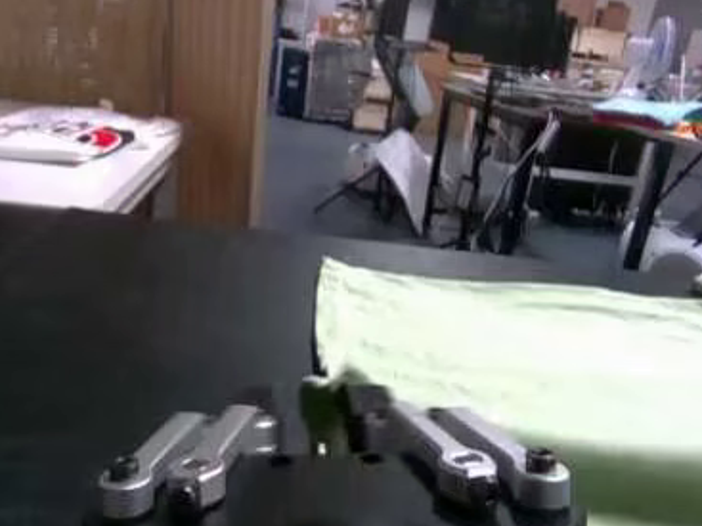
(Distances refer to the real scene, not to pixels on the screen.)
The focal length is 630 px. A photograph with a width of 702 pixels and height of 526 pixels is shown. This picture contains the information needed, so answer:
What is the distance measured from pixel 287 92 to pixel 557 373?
6421mm

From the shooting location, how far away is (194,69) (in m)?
1.145

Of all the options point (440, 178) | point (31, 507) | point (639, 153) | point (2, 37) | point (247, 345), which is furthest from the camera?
point (639, 153)

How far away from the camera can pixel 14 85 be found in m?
1.189

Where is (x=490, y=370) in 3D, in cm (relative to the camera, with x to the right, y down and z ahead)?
(7.9, 6.1, 37.0)

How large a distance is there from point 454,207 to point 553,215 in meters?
1.029

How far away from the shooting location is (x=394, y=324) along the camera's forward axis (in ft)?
1.349

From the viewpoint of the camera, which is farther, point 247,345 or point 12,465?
point 247,345

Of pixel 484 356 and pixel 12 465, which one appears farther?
pixel 484 356

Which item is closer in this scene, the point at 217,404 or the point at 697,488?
the point at 697,488

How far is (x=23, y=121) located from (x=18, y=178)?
22.0cm

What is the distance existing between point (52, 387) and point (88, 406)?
0.025 m

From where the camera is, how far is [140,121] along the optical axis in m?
0.924

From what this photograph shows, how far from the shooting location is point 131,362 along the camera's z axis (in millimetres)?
327

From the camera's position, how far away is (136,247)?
1.564 ft

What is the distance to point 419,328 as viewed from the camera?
16.15 inches

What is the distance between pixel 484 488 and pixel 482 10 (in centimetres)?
219.4

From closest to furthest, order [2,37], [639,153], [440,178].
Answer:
1. [2,37]
2. [440,178]
3. [639,153]

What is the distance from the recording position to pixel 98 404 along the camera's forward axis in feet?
0.947

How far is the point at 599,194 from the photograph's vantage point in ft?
13.033

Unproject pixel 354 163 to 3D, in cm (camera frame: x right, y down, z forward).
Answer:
(1.7, -63.0, 399.9)

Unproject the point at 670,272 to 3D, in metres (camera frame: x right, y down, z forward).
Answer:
(1.316, 0.038, 2.740)

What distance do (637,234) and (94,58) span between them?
197.3 centimetres
